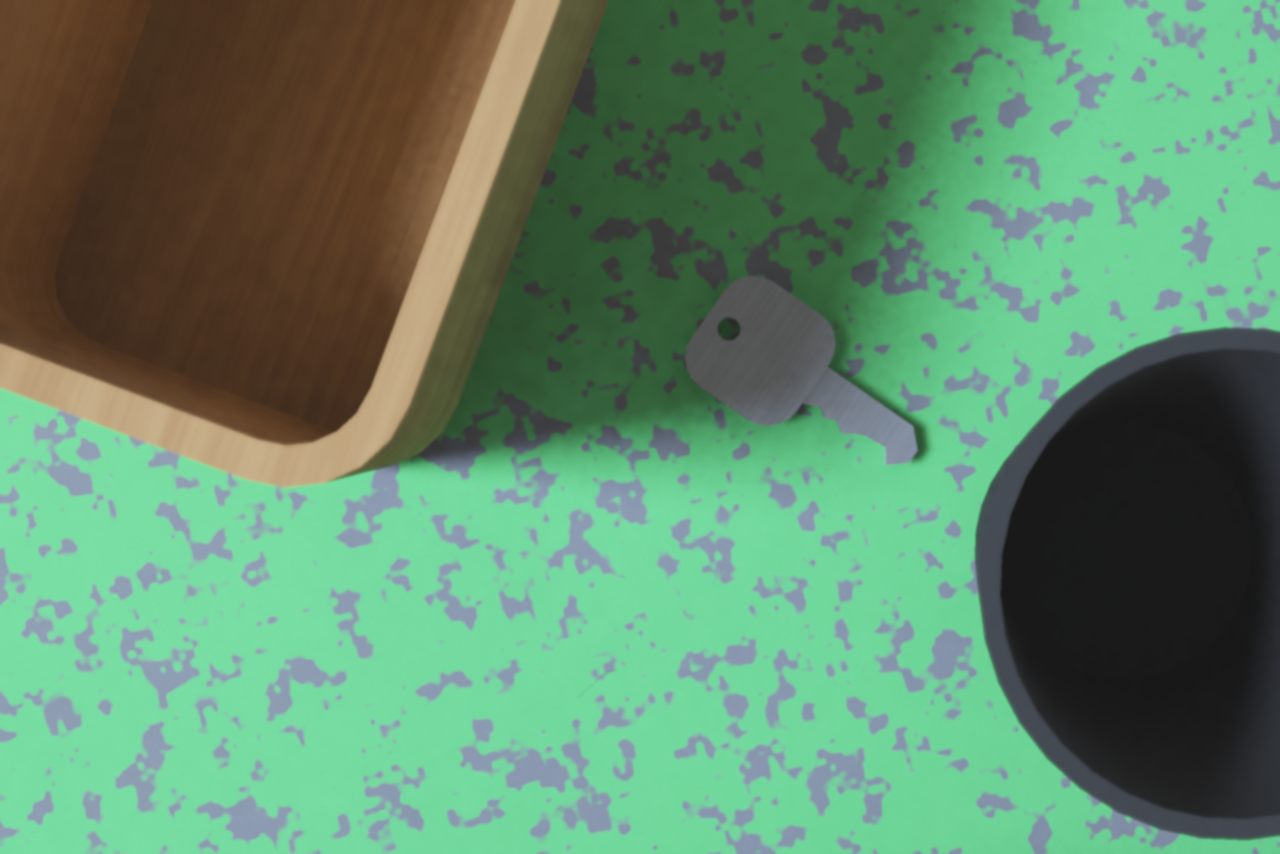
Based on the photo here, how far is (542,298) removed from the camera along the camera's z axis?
1.317ft

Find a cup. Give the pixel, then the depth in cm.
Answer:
[1148, 583], 39.8 cm

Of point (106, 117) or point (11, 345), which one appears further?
point (106, 117)

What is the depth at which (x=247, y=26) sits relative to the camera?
39.8cm

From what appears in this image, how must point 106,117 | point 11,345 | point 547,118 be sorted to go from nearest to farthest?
point 11,345 → point 547,118 → point 106,117

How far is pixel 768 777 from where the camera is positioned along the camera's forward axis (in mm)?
402

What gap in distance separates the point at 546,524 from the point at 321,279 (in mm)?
57

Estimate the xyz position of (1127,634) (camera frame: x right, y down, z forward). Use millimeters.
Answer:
(84, 36, 398)

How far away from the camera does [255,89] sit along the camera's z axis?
0.398 m

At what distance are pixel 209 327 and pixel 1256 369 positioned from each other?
0.175m

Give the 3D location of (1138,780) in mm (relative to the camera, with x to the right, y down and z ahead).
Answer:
(72, 51, 334)

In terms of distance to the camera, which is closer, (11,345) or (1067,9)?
(11,345)

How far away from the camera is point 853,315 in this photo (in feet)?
1.317

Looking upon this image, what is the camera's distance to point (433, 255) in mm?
316

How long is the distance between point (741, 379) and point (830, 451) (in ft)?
0.066

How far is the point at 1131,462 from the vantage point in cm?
39.8

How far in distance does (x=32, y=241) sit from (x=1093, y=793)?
0.625 ft

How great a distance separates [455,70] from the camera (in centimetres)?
39.8
